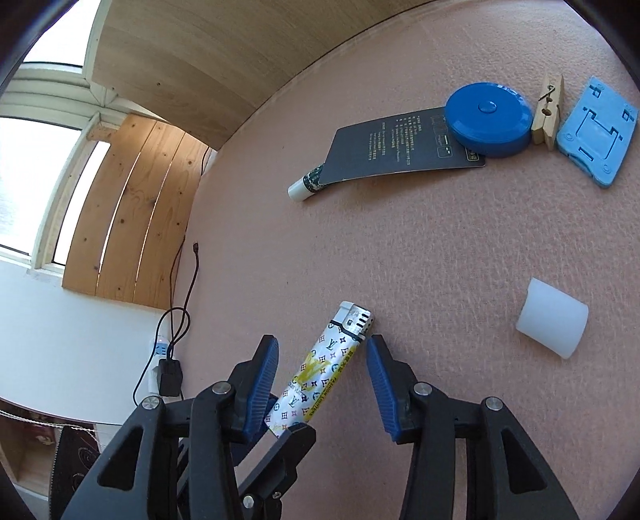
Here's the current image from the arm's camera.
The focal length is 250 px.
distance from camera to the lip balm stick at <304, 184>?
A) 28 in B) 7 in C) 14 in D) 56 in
B
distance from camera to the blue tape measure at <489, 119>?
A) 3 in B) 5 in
A
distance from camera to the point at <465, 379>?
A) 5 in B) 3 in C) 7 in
B
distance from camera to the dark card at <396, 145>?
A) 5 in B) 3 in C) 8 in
A
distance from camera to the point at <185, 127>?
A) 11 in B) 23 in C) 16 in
C
